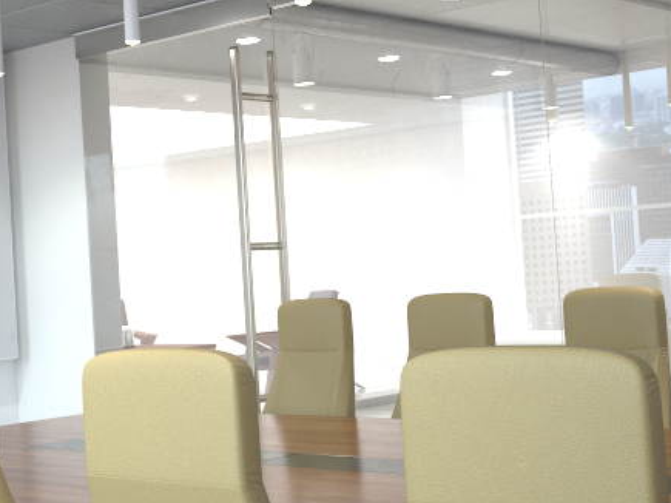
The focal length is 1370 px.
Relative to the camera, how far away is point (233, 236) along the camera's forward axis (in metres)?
9.57

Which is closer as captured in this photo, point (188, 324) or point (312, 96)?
point (312, 96)

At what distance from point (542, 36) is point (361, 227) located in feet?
5.59

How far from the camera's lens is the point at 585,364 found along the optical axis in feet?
6.97

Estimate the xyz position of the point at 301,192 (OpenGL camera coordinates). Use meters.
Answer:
(-0.23, 0.40, -9.19)

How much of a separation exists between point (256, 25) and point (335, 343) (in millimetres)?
3317

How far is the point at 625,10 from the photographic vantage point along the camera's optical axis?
7.76 metres

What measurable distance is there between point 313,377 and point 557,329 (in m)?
1.85

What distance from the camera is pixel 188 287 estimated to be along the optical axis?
9.85 metres

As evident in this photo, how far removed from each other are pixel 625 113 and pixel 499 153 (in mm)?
817

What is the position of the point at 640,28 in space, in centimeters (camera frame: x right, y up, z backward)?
(165, 122, -771)

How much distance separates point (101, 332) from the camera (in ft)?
34.3

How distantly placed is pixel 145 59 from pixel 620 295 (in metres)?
5.18

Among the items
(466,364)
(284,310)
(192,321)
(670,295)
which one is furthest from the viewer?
(192,321)

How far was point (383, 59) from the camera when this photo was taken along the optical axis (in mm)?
8755

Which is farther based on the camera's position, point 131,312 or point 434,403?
point 131,312

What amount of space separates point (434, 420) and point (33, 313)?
29.8 ft

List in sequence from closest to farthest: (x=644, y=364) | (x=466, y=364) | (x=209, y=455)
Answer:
1. (x=644, y=364)
2. (x=466, y=364)
3. (x=209, y=455)

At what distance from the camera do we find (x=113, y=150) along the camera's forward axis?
33.8ft

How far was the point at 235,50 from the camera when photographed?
364 inches

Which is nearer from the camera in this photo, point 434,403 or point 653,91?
point 434,403

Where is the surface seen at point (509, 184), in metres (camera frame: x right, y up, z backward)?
(1.01, 0.40, -8.23)

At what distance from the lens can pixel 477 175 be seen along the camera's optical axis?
8.36 metres
